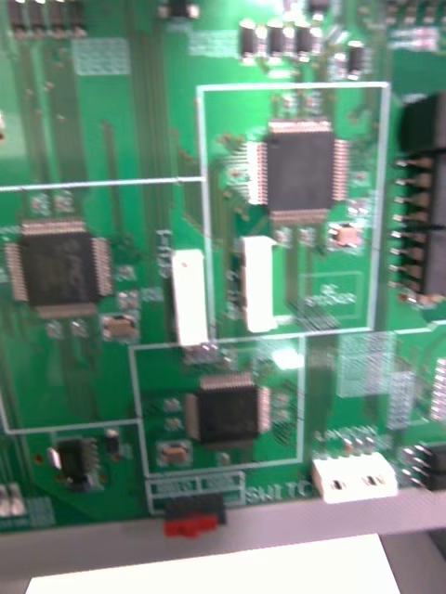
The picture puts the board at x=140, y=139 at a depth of 4.8cm.
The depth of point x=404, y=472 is 6.7cm.
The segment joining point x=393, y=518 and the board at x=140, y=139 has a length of 8.1cm.
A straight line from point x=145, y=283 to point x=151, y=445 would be 2.8cm long.
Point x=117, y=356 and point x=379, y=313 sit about 4.1cm from each other.
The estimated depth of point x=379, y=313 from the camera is 5.8cm.
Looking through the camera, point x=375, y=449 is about 6.5cm away.
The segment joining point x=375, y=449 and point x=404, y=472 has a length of 0.9cm.
